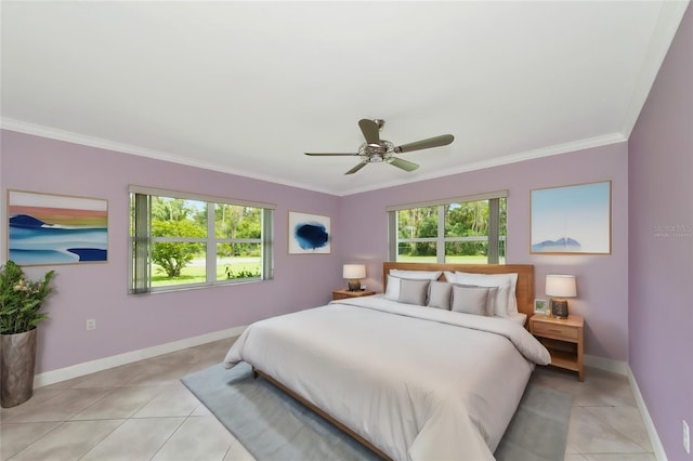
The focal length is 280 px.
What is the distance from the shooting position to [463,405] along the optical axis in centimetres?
153

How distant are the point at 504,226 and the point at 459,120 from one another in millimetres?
1802

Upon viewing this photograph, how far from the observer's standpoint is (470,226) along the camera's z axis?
4055 millimetres

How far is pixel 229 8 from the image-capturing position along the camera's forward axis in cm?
138

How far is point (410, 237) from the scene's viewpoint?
4.75 meters

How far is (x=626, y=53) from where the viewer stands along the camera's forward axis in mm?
1673

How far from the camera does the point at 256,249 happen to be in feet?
15.2

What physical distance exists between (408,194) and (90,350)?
4510 millimetres

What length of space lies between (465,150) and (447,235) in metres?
1.38

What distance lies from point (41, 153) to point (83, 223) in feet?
2.45

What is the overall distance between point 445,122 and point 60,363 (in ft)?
14.6

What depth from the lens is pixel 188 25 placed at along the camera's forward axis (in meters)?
1.49

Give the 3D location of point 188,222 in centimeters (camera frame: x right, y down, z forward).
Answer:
(-219, -11, 390)

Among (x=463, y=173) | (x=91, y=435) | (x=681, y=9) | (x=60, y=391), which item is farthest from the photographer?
(x=463, y=173)

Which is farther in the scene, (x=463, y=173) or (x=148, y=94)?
(x=463, y=173)

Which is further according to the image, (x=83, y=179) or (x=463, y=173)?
(x=463, y=173)

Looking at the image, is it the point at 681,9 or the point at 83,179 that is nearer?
the point at 681,9

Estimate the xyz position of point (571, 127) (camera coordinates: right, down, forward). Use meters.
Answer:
(2.18, -1.00, 2.72)

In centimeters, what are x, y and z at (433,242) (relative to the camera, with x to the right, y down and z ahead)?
(137, 20, 442)

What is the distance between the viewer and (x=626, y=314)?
9.37 ft

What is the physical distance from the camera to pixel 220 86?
204 cm

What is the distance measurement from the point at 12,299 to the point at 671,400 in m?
4.72

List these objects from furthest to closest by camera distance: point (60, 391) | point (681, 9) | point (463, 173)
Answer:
point (463, 173) → point (60, 391) → point (681, 9)
